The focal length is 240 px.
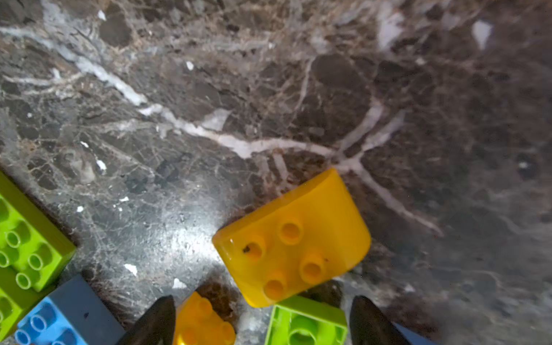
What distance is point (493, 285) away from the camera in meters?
0.107

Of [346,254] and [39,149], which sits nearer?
[346,254]

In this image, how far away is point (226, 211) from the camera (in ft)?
0.380

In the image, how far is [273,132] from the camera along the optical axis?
10.6cm

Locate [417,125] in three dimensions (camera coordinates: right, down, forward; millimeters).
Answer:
(55, -17, 98)

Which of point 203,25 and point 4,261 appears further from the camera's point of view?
point 4,261

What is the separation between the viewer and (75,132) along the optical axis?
0.385 feet

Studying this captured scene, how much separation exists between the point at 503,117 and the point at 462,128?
1.3cm

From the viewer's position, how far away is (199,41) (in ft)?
0.333

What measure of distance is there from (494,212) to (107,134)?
0.172 metres

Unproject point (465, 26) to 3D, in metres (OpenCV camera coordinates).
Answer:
(0.066, -0.048, 0.090)

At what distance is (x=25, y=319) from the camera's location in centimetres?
12.2

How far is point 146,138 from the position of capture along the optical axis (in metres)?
0.113

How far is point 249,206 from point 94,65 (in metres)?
0.096

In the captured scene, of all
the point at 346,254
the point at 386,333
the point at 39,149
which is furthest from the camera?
the point at 39,149

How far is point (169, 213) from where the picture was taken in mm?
120

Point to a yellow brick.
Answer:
(203, 338)

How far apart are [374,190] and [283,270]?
49 mm
